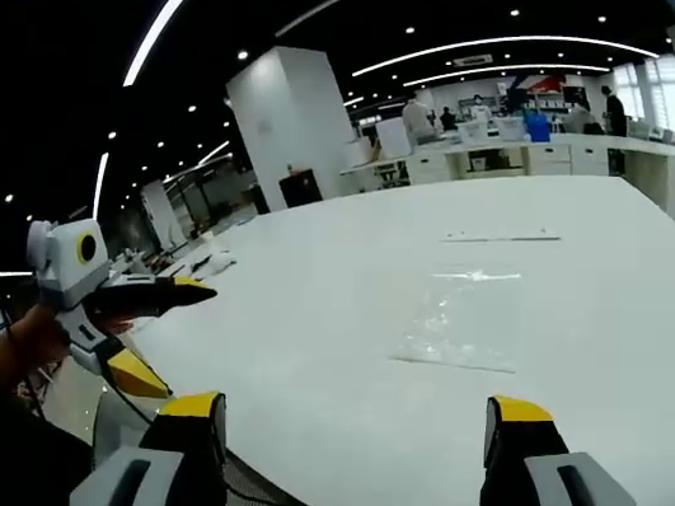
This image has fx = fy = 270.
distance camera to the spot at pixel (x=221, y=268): 96.4 centimetres
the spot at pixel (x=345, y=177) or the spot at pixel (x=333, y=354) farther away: the spot at pixel (x=345, y=177)
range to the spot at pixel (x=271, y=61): 230.5 centimetres
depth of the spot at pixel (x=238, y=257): 106.5 centimetres
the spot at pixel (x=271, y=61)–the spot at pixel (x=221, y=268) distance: 254.3 centimetres
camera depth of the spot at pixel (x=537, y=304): 31.9 centimetres
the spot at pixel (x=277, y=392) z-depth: 34.4 centimetres
